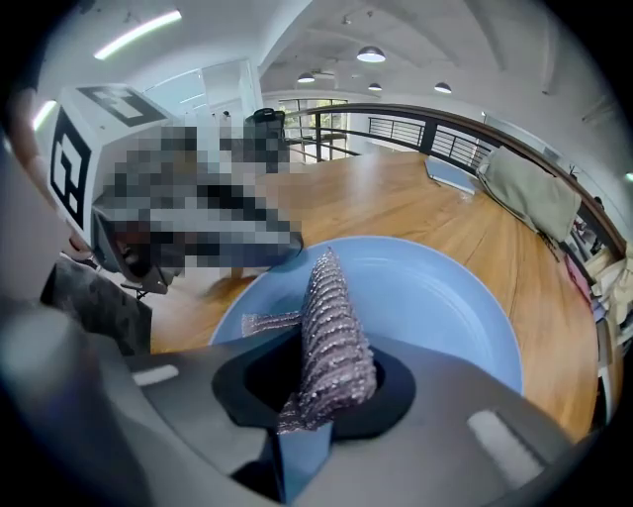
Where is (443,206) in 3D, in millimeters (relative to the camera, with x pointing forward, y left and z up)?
(240, -255, 95)

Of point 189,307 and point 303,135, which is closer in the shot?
point 189,307

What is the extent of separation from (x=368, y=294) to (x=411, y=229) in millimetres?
137

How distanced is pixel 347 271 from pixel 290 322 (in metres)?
0.070

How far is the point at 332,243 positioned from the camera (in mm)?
138

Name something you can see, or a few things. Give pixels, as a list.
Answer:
- scrubber (331,332)

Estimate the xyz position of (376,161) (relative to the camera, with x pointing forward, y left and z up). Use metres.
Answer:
(0.409, -0.186, 0.288)

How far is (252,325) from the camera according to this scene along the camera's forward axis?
4.47 inches

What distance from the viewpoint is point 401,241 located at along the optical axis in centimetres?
13.4

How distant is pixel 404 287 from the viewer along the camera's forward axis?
13.1 centimetres

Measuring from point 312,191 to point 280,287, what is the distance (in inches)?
8.70

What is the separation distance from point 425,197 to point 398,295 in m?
0.256

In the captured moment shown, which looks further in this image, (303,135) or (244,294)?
(303,135)

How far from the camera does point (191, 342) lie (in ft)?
0.364

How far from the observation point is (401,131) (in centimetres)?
382.1

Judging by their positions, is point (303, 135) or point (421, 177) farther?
point (303, 135)

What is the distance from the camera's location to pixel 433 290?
122 millimetres

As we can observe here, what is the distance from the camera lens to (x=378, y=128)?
4475mm
